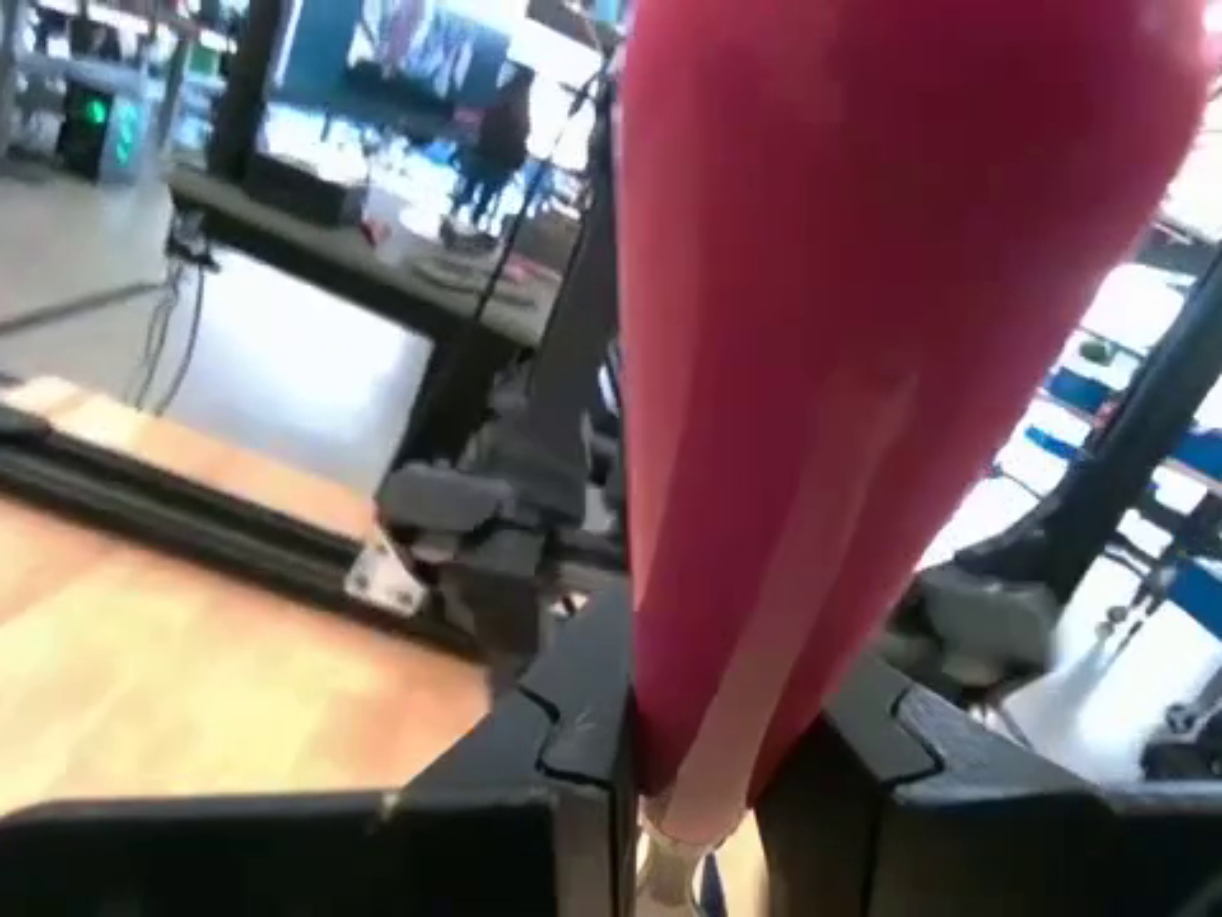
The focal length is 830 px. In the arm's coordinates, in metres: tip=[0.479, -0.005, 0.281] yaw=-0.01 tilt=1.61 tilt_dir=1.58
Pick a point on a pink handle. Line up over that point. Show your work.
Pink handle: at (897, 164)
Going straight down, the gripper lands: below the image
Error right in the image ~ -0.016 m
Error up in the image ~ -0.057 m (measured parallel to the ground, though from here the point appears above the landing spot)
Image right, in the arm's axes = (cos(yaw), sin(yaw)) = (cos(-0.01), sin(-0.01)) = (1.000, -0.010)
Image up, in the arm's axes = (-sin(yaw), cos(yaw)) = (0.010, 1.000)
Move = error right * image right + error up * image up = -0.016 * (1.000, -0.010) + (-0.057) * (0.010, 1.000) = (-0.017, -0.057) m
Goal = tip + move = (0.479, -0.005) + (-0.017, -0.057) = (0.462, -0.062) m
Distance to move = sqrt((-0.017)**2 + (-0.057)**2) = 0.059 m
Lined up before moving (within 0.02 m)? 0.059 >= 0.02, so no
